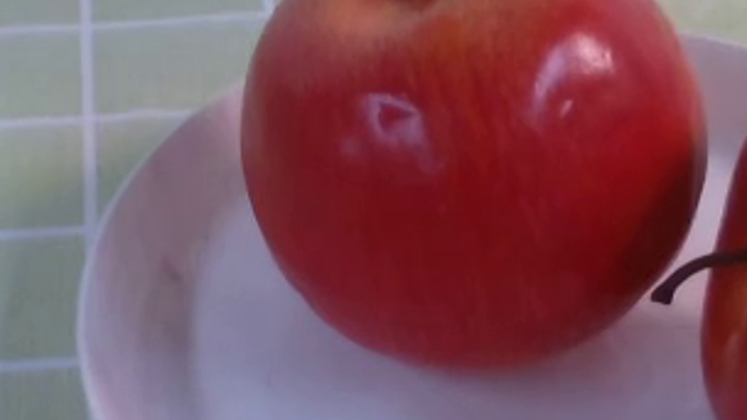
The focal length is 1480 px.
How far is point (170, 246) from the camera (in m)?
0.304
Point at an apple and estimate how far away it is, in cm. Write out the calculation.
Location: (477, 143)
Edges: (267, 239), (678, 34)
Apparent size = √((678 - 267)² + (239 - 34)²) = 459 px
Real size ≈ 7.6 cm
Depth = focal length × real size / apparent size = 1480 × 7.6 / 459 = 24.5 cm
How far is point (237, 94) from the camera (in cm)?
32.4
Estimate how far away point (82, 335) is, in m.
0.269
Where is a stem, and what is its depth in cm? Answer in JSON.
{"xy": [689, 268], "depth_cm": 25.0}
